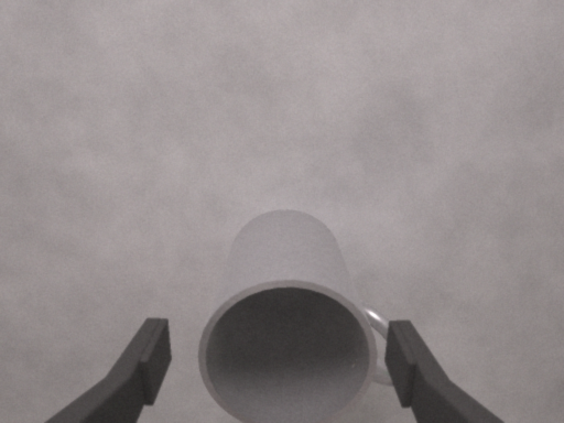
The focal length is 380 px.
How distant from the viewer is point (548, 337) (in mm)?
261

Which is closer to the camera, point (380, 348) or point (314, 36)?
point (314, 36)

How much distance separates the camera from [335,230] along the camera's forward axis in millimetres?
238

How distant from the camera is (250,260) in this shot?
170mm

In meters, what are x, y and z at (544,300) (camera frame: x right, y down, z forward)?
(0.173, 0.058, 0.253)

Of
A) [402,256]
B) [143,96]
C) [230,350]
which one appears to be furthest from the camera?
[402,256]

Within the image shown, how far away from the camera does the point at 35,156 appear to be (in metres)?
0.225

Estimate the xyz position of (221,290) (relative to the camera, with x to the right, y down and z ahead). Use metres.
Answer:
(-0.026, 0.034, 0.164)

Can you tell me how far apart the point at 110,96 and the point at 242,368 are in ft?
0.536

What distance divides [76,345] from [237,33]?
0.744 feet

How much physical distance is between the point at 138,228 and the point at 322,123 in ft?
0.423

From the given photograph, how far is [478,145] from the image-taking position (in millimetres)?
224

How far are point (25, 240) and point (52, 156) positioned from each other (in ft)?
0.191

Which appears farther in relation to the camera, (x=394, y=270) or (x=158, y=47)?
(x=394, y=270)

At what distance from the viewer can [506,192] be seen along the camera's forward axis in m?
0.232

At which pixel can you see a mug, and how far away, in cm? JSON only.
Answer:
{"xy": [289, 328], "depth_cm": 23.2}

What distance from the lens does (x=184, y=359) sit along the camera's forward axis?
0.265 meters

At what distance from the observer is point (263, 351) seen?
20.7cm
